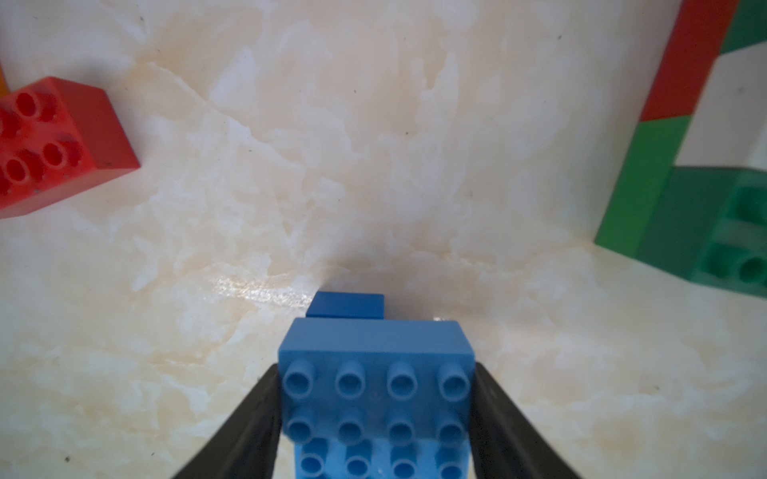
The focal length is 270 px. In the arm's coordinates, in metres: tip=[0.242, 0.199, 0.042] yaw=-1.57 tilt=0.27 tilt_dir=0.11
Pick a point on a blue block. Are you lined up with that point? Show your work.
Blue block: at (376, 380)
Spot straight below the gripper: (377, 385)
Error right in the image ≈ 0.000 m
Error up in the image ≈ 0.012 m
Image right, in the arm's axes = (cos(yaw), sin(yaw)) = (cos(-1.57), sin(-1.57)) = (0.001, -1.000)
Image up, in the arm's axes = (-sin(yaw), cos(yaw)) = (1.000, 0.001)
Move = error right × image right + error up × image up = 0.000 × (0.001, -1.000) + 0.012 × (1.000, 0.001) = (0.012, 0.000) m
New position = tip + move = (0.242, 0.199) + (0.012, 0.000) = (0.254, 0.199) m
Distance to move = √(0.012² + 0.000²) = 0.012 m
Lined up (within 0.02 m)? 0.012 < 0.02, so yes
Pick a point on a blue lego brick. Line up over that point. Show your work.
Blue lego brick: at (331, 305)
Spot straight below the gripper: (377, 385)
Error right in the image ≈ -0.020 m
Error up in the image ≈ 0.019 m
Image right, in the arm's axes = (cos(yaw), sin(yaw)) = (cos(-1.57), sin(-1.57)) = (0.001, -1.000)
Image up, in the arm's axes = (-sin(yaw), cos(yaw)) = (1.000, 0.001)
Move = error right × image right + error up × image up = -0.020 × (0.001, -1.000) + 0.019 × (1.000, 0.001) = (0.019, 0.020) m
New position = tip + move = (0.242, 0.199) + (0.019, 0.020) = (0.261, 0.219) m
Distance to move = √(0.019² + 0.020²) = 0.028 m
Lined up before the move (within 0.02 m)? 0.028 ≥ 0.02, so no
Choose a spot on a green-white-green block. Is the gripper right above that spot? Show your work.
Green-white-green block: at (659, 135)
Spot straight below the gripper: (377, 385)
Error right in the image ≈ 0.100 m
Error up in the image ≈ 0.082 m
Image right, in the arm's axes = (cos(yaw), sin(yaw)) = (cos(-1.57), sin(-1.57)) = (0.001, -1.000)
Image up, in the arm's axes = (-sin(yaw), cos(yaw)) = (1.000, 0.001)
Move = error right × image right + error up × image up = 0.100 × (0.001, -1.000) + 0.082 × (1.000, 0.001) = (0.082, -0.100) m
New position = tip + move = (0.242, 0.199) + (0.082, -0.100) = (0.324, 0.099) m
Distance to move = √(0.082² + (-0.100)²) = 0.129 m
Lined up (within 0.02 m)? 0.129 ≥ 0.02, so no
